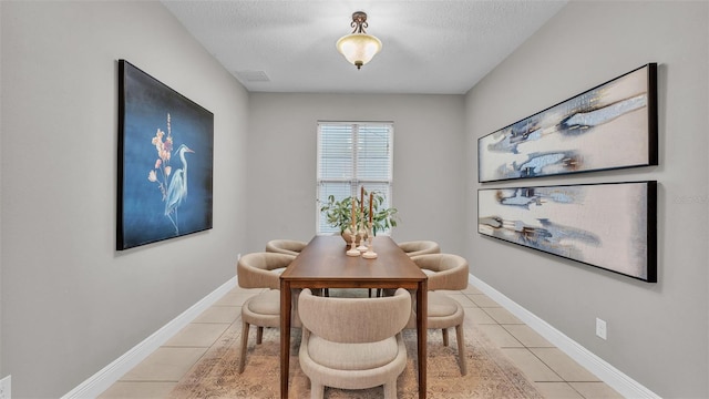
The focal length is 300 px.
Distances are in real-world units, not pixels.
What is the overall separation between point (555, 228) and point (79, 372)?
3.35m

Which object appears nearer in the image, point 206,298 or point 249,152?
point 206,298

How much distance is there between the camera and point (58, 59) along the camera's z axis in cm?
158

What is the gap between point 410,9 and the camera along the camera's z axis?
2439 millimetres

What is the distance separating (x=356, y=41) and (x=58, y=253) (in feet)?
7.46

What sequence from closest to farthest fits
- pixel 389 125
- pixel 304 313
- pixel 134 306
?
pixel 304 313 < pixel 134 306 < pixel 389 125

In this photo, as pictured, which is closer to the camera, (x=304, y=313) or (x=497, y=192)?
(x=304, y=313)

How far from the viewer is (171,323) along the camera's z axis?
2568 mm

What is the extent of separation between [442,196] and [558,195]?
7.09 ft

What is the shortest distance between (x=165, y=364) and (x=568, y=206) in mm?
3185

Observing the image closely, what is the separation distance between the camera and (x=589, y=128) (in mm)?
2111

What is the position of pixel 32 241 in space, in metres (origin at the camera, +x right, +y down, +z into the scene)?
(-1.55, 0.20, 1.46)

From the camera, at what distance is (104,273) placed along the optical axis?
190cm

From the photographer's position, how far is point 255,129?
4445mm

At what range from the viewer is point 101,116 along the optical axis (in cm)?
185

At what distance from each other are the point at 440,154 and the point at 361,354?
3613 mm

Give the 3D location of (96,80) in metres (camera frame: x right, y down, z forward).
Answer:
(-1.55, -0.72, 1.82)

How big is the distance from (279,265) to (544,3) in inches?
118

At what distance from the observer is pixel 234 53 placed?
128 inches

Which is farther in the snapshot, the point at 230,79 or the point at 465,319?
the point at 230,79

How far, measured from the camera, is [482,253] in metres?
3.91

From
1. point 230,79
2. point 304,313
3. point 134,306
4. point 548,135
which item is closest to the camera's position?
point 304,313

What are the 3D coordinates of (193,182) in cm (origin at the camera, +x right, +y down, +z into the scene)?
(-154, -16, 288)
